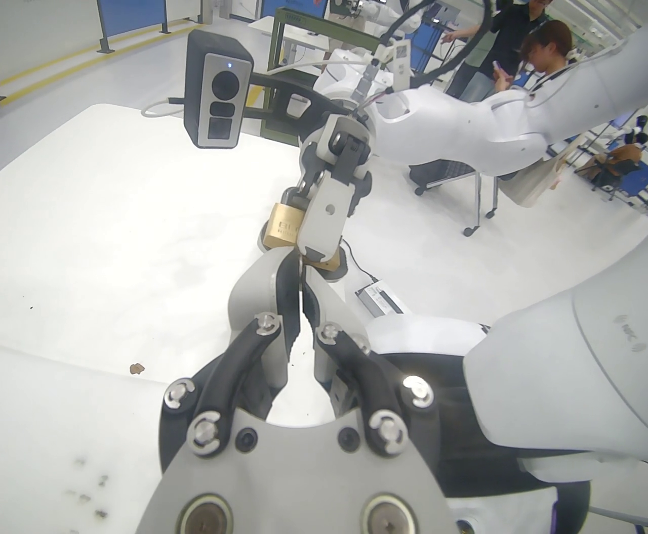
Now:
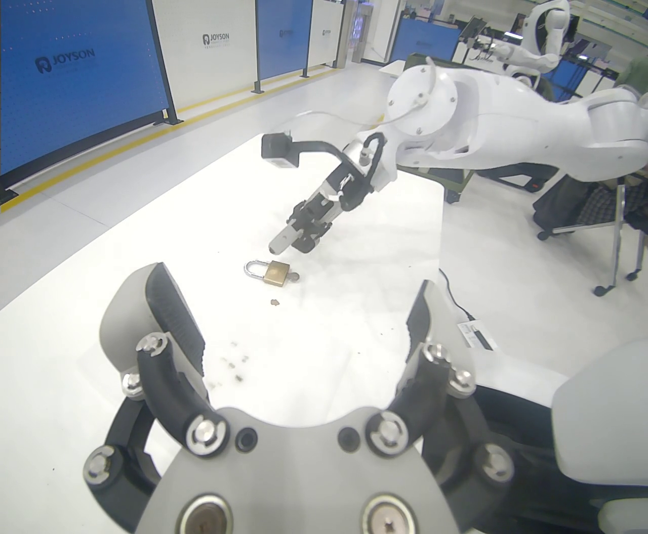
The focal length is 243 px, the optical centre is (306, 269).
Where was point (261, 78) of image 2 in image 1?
[109, 34]
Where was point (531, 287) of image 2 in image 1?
[417, 240]
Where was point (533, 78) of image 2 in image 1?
[399, 38]
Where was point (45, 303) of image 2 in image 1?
out of view
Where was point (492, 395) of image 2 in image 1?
[407, 358]
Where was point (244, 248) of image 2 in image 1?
[72, 287]
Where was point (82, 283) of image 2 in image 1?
out of view
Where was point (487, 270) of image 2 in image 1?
[381, 230]
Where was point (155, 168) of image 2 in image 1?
out of view
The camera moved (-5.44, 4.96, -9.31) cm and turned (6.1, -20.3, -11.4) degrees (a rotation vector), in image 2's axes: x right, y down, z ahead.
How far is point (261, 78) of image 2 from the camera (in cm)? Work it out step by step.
Same point in image 1: (109, 34)
Lens distortion: too large to triangulate
Depth by eye ≈ 303.2 cm
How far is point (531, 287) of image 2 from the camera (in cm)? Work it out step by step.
Same point in image 1: (417, 240)
Lens distortion: too large to triangulate
Depth by eye ≈ 131.8 cm
